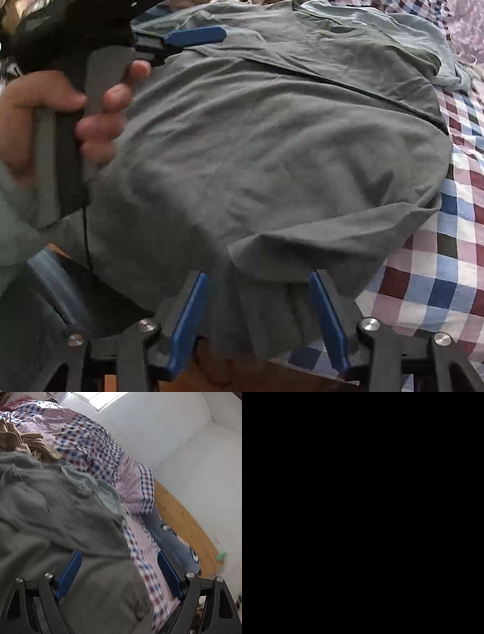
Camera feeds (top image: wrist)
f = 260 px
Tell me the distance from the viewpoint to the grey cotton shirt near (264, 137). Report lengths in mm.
243
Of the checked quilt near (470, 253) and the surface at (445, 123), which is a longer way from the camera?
surface at (445, 123)
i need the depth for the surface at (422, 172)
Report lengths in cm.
20.0
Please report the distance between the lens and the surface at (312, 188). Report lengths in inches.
8.3
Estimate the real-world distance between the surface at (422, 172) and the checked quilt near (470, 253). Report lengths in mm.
96
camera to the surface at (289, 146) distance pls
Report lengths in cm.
23.2
